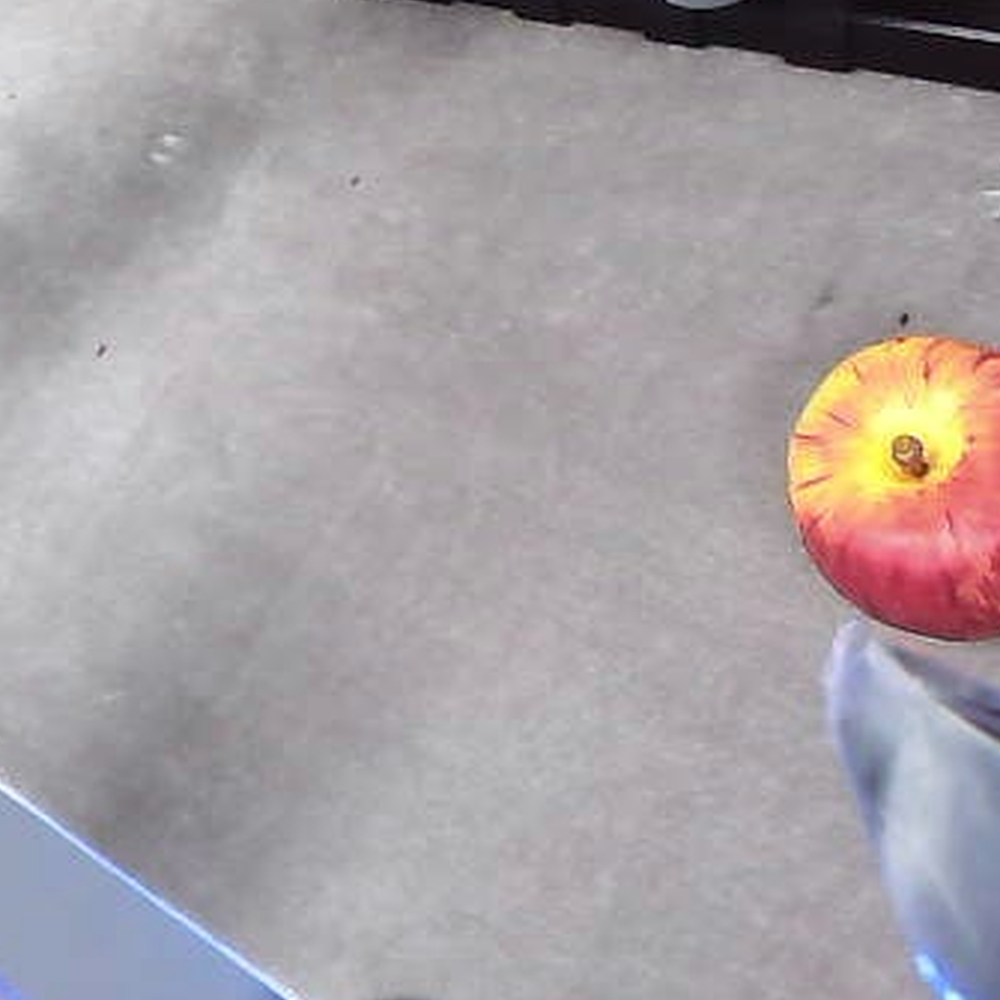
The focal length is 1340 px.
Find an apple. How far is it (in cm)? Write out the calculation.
Position in the image: (941, 476)
Opposite edges: (943, 338), (943, 637)
Size in the image = 637 - 338 = 299 px
Actual size ≈ 7.1 cm
Distance from the camera = focal length · actual size / size in the image = 1340 · 7.1 / 299 = 31.8 cm
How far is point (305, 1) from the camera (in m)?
0.595
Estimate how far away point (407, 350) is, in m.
0.474
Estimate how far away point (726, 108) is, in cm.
46.7
